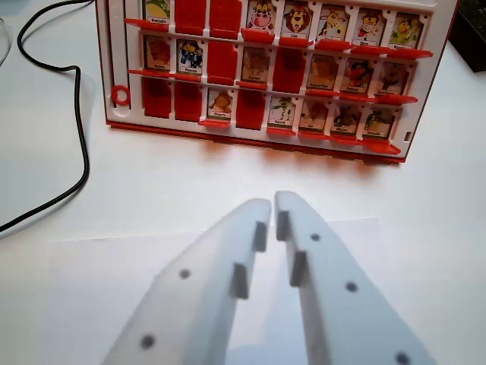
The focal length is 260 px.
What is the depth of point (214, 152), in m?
0.274
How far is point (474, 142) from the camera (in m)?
0.284
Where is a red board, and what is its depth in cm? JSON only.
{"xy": [114, 68], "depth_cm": 25.5}
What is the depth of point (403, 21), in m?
0.223
